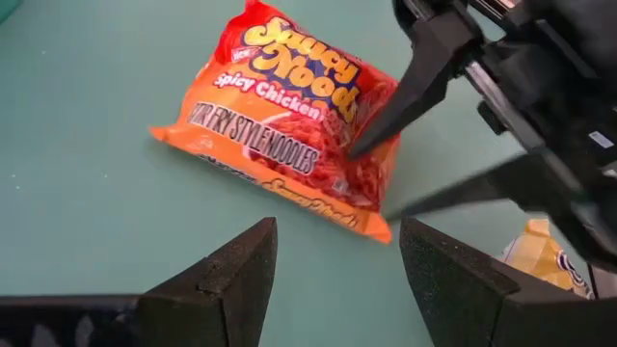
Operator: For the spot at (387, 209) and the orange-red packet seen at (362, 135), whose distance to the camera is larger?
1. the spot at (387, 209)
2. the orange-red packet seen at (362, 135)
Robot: 1. the spot at (387, 209)
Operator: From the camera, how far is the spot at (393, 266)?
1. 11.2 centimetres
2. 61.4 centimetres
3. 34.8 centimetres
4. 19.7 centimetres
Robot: 4. 19.7 centimetres
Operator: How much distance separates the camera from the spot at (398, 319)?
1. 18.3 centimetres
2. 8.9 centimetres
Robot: 1. 18.3 centimetres
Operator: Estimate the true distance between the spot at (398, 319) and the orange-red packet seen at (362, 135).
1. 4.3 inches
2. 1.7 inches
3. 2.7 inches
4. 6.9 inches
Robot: 1. 4.3 inches
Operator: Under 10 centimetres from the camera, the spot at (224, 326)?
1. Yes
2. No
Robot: 1. Yes
